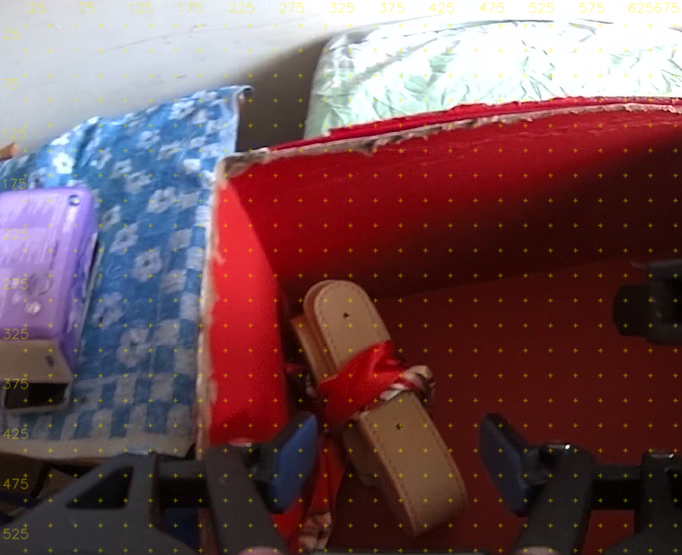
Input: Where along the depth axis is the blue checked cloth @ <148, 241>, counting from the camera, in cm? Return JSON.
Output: {"estimate_cm": 43.7}
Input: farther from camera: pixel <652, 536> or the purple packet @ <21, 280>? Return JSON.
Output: {"estimate": "purple packet @ <21, 280>"}
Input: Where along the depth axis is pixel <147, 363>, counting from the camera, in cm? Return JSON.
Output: {"estimate_cm": 36.0}
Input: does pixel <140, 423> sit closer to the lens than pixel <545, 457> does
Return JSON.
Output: {"estimate": false}
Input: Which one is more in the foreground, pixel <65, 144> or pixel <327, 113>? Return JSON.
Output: {"estimate": "pixel <327, 113>"}
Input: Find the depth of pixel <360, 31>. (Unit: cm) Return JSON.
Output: {"estimate_cm": 56.3}
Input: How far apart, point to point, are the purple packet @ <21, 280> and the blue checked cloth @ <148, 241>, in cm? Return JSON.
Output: {"estimate_cm": 14.0}
